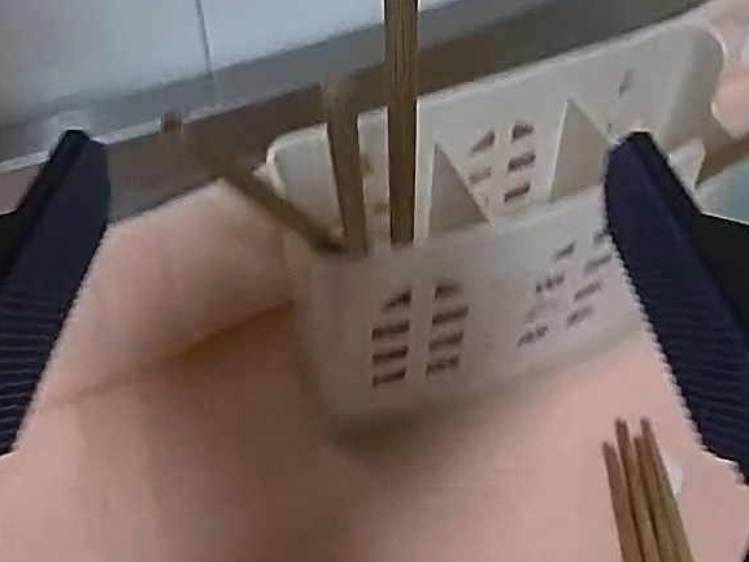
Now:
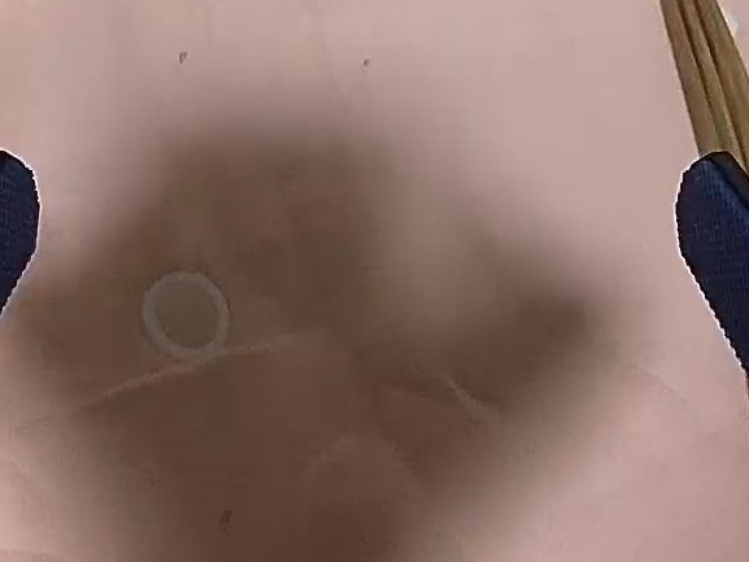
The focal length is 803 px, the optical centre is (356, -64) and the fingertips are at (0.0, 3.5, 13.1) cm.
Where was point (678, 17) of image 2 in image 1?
[623, 487]
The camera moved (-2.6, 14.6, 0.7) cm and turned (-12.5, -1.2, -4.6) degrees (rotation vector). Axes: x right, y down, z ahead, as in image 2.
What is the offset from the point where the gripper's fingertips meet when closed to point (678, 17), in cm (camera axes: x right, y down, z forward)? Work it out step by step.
Match in image 1: (623, 487)
Lens distortion: too large to triangulate
Depth ≈ 30.0 cm
Right of the camera ≈ 12.8 cm
Down from the camera ≈ 3.2 cm
Offset = (right, down, depth) - fingertips = (12.8, 3.2, 30.0) - (0.0, 3.5, 13.1) = (12.8, -0.3, 16.9) cm
Between the fingers? no
